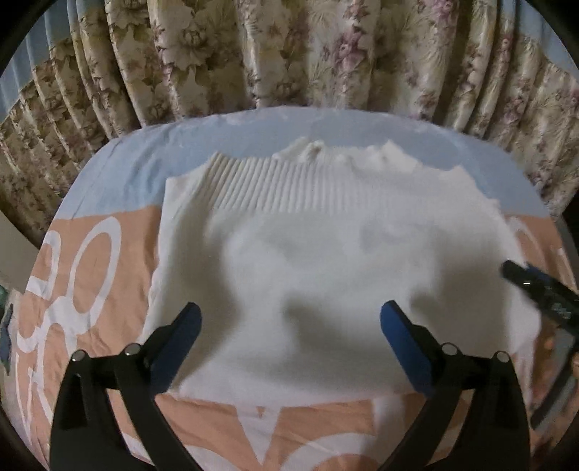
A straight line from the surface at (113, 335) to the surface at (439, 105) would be 0.838 m long.
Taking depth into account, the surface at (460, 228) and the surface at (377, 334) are 0.161 m apart.
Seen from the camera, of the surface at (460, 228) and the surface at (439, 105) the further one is the surface at (439, 105).
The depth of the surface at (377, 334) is 0.150 m.
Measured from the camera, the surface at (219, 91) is 0.515 m away.
